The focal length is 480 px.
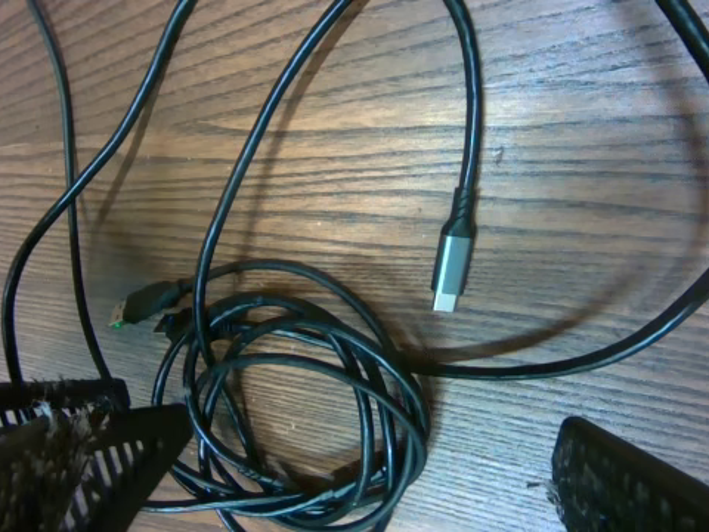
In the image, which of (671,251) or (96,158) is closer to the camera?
(671,251)

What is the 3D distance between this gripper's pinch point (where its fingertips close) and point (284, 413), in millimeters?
124

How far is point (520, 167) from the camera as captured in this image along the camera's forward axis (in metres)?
0.15

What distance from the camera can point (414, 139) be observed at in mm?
165

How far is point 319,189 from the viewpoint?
0.18 metres

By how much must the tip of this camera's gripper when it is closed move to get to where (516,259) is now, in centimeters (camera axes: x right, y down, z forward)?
(5.9, -3.7, 6.6)

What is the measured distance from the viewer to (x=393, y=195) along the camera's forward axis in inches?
6.77

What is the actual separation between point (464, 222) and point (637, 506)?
9.8cm

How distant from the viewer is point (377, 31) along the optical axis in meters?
0.16

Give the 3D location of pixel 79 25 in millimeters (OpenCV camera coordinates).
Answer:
(-128, -112, 213)

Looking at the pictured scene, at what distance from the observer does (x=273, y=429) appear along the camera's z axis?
0.711 feet

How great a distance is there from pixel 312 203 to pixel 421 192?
0.04 m

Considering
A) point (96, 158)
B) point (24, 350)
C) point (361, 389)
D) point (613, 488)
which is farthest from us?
point (24, 350)

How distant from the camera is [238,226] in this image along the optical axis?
0.658 feet

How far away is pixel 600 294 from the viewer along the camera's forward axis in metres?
0.15

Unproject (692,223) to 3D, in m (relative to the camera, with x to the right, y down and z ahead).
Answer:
(0.095, -0.012, 0.140)

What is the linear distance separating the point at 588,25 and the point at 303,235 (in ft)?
0.38

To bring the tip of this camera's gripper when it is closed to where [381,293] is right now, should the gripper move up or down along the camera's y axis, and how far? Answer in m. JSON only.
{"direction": "up", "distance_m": 0.024}

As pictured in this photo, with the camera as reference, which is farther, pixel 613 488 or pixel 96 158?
pixel 96 158

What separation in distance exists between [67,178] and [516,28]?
0.702 ft

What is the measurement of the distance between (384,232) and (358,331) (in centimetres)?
3.7

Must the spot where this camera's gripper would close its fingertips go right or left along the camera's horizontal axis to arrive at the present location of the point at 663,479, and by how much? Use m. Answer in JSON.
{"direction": "right", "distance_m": 0.051}

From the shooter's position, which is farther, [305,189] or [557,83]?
[305,189]

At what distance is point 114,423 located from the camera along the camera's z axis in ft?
0.51

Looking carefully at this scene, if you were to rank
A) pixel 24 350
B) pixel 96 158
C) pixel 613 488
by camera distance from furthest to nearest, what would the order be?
pixel 24 350 → pixel 96 158 → pixel 613 488

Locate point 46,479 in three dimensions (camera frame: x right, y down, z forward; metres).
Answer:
(-0.054, 0.037, 0.080)

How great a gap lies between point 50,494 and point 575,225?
151mm
